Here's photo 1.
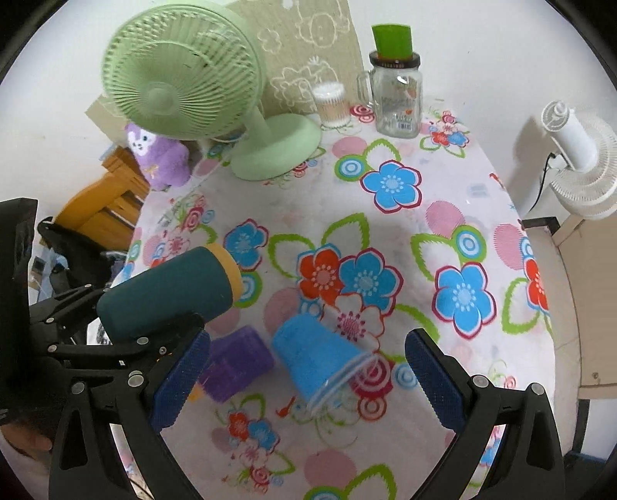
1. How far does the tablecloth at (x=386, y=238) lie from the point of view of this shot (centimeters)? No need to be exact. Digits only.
27
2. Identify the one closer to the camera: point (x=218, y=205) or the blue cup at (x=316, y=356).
blue cup at (x=316, y=356)
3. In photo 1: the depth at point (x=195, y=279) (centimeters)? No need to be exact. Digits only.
15
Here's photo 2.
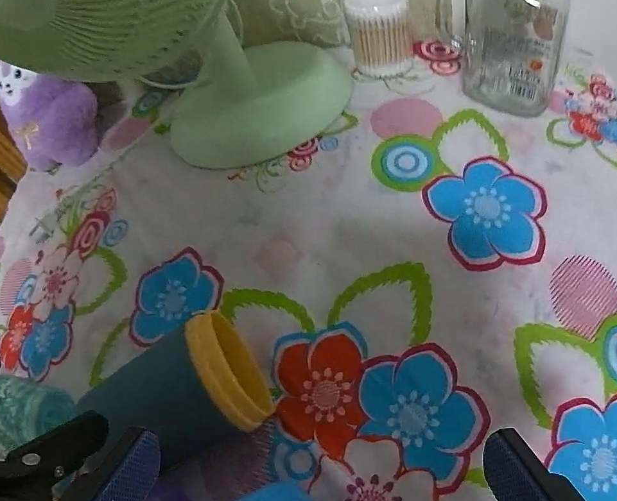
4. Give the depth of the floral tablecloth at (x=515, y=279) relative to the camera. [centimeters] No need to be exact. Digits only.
21
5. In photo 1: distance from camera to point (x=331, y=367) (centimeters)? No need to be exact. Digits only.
17
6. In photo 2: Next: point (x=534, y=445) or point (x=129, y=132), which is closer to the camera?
point (x=534, y=445)
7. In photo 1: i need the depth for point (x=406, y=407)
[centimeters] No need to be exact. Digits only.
19
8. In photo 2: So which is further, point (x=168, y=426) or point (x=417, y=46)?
point (x=417, y=46)
